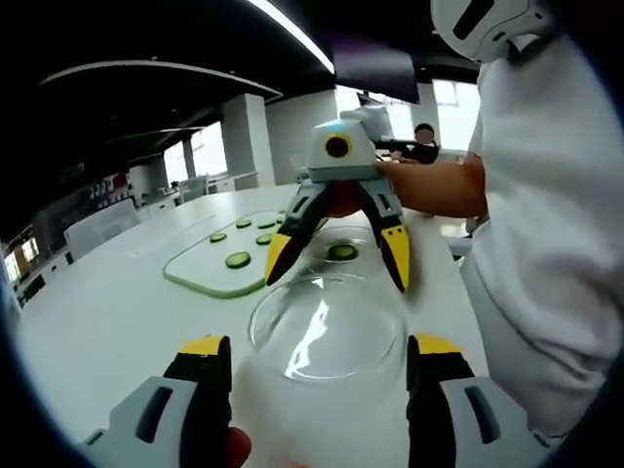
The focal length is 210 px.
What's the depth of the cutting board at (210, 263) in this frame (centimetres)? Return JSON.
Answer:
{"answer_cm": 25.3}
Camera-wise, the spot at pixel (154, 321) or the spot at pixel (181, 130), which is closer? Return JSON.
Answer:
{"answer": "spot at pixel (154, 321)"}
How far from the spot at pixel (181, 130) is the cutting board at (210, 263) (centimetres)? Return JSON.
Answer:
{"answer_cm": 681.0}
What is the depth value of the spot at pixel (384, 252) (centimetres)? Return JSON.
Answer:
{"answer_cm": 17.0}
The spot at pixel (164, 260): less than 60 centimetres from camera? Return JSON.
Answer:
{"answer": true}
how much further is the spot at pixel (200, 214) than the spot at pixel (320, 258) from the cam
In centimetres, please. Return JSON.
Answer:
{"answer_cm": 36.6}
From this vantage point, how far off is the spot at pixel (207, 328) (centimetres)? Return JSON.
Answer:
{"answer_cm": 14.8}
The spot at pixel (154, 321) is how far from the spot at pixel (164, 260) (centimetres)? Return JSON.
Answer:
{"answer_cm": 17.6}
